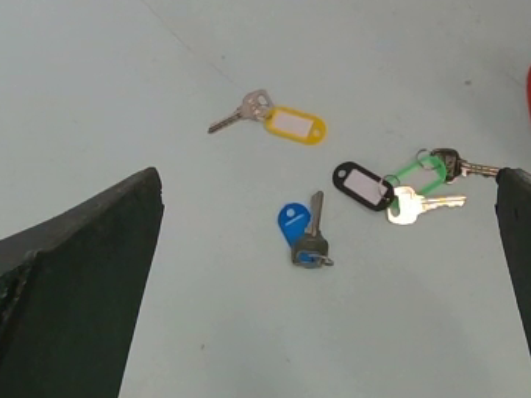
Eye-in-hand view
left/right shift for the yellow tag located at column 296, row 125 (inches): left: 1
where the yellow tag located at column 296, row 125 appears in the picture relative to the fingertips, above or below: above
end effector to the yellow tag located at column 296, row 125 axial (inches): 7
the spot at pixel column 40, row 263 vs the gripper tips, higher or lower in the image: lower
